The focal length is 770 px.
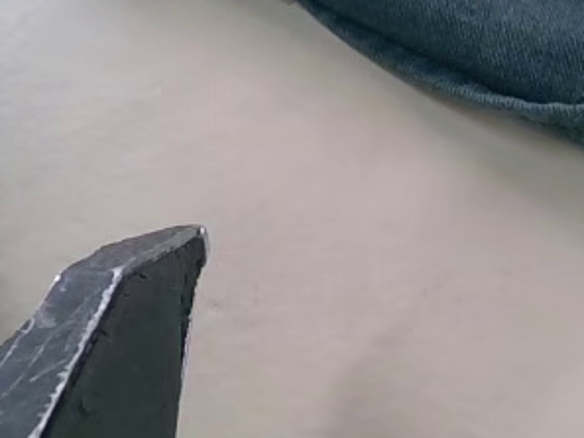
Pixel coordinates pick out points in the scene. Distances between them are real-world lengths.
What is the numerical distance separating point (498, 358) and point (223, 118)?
0.081m

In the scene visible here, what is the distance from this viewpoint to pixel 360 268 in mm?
152

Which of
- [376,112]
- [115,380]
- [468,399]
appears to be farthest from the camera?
[376,112]

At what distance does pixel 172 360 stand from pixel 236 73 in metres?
0.106

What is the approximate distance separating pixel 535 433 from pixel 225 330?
0.059m

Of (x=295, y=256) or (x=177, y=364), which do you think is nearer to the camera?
(x=177, y=364)

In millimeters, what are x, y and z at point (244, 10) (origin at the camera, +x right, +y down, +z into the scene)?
(-12, -53, 197)

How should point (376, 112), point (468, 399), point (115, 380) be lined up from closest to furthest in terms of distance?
point (115, 380) < point (468, 399) < point (376, 112)

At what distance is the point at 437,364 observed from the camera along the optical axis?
0.140 metres

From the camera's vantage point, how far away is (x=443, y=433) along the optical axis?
13.3cm

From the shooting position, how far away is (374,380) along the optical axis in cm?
13.9

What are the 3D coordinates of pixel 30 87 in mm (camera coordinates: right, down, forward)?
(-60, -31, 188)

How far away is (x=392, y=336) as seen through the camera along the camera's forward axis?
0.471ft

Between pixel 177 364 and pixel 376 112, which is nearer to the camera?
pixel 177 364

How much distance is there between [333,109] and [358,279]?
0.044 metres

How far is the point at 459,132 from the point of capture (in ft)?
0.548

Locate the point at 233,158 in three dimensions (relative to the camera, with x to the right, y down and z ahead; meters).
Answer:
(-0.012, -0.013, 0.171)

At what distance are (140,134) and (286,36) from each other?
43mm

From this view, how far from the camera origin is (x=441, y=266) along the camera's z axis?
0.493 feet

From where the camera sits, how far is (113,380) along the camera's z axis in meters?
0.074

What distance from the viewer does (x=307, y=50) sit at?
0.186 meters

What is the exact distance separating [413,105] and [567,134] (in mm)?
35
